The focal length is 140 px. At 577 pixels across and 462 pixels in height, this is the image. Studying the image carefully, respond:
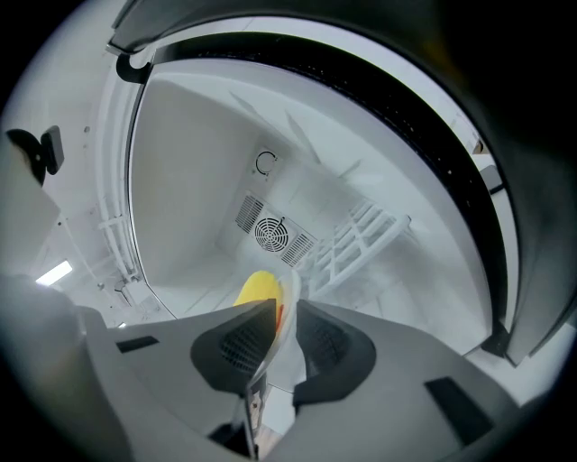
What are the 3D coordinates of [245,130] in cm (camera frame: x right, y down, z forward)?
(-6.3, -16.7, 19.2)

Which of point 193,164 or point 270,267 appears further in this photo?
point 270,267

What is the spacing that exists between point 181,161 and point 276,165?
0.535ft

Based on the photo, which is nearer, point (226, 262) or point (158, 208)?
point (158, 208)

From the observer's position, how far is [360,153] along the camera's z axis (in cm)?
4.9

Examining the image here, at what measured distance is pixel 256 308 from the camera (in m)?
0.090

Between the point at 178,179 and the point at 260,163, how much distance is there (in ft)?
0.503

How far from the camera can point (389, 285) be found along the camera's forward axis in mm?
222

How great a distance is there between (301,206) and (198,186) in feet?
0.619

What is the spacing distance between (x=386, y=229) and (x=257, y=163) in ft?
0.832

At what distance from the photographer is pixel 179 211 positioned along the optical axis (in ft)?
0.653

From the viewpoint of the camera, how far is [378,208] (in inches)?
4.49

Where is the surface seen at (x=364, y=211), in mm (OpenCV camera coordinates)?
(93, -23, 143)

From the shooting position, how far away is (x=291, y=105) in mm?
43

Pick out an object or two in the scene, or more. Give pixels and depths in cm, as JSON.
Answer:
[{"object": "shelf", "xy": [361, 239], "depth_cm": 11.0}]

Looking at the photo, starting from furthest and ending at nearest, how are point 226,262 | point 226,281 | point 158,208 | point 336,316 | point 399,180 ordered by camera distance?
1. point 226,262
2. point 226,281
3. point 158,208
4. point 336,316
5. point 399,180

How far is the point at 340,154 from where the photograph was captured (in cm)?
6.8

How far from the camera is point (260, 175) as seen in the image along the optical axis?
0.265m
